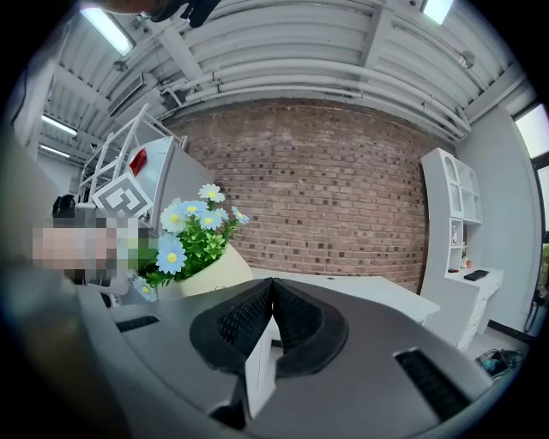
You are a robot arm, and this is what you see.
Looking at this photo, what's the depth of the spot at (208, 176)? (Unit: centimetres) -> About 99.7 centimetres.
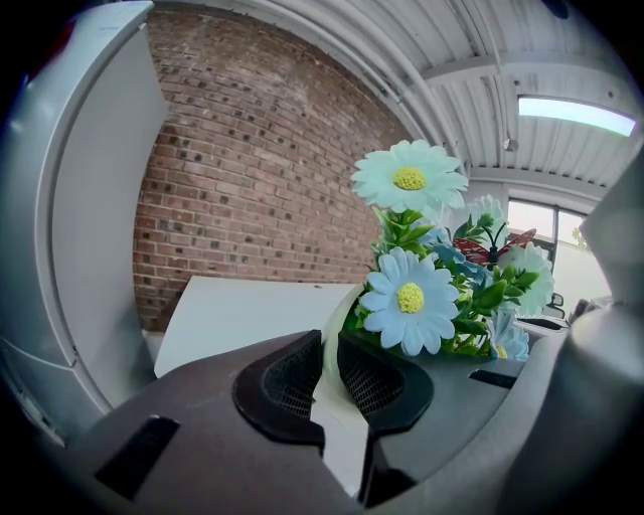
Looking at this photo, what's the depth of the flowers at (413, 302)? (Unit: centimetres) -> About 9.4 centimetres.
